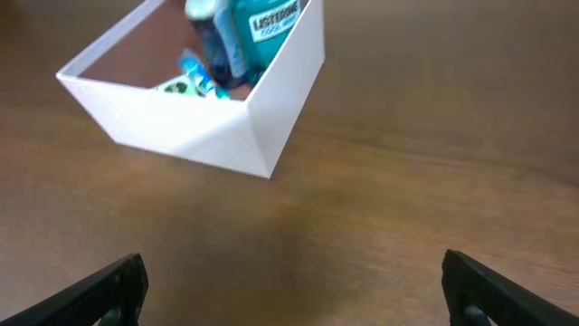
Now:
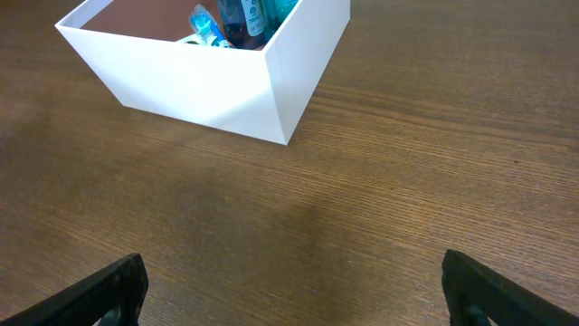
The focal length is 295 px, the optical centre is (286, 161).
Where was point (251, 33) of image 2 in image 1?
[235, 74]
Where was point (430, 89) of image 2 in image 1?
[396, 124]
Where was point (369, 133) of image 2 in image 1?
[343, 166]
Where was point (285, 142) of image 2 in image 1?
[268, 176]
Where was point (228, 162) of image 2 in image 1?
[216, 195]
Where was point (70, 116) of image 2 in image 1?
[64, 153]
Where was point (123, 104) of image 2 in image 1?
[116, 141]
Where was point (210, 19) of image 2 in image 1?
[197, 62]
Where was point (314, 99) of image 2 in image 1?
[292, 135]
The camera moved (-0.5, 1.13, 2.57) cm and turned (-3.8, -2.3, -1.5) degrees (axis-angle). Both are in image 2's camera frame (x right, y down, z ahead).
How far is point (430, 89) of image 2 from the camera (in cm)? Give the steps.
Same point in image 1: (396, 124)
Lens distortion: small
Without the rotation = (396, 124) rotated by (3.8, 2.3, 1.5) degrees = (412, 106)
Parallax in x = 412 - 430 = -18 px
Pixels from centre = 412 - 286 = 126 px
Depth = (focal length * move right - pixels from centre * move ahead) / parallax = (295 * (-0.5) - 126 * 2.57) / (-18) = (-147.5 - 323.82) / (-18) = -471.32 / (-18) = 26.2 cm
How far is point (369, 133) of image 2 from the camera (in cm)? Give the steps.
Same point in image 1: (343, 166)
Lens distortion: small
Without the rotation = (343, 166) rotated by (3.8, 2.3, 1.5) degrees = (356, 148)
Parallax in y = 148 - 133 = 15 px
Pixels from centre = 148 - 161 = -13 px
Depth = (focal length * move down - pixels from centre * move ahead) / parallax = (295 * 1.13 - (-13) * 2.57) / 15 = (333.35 - (-33.41)) / 15 = 366.76 / 15 = 24.5 cm
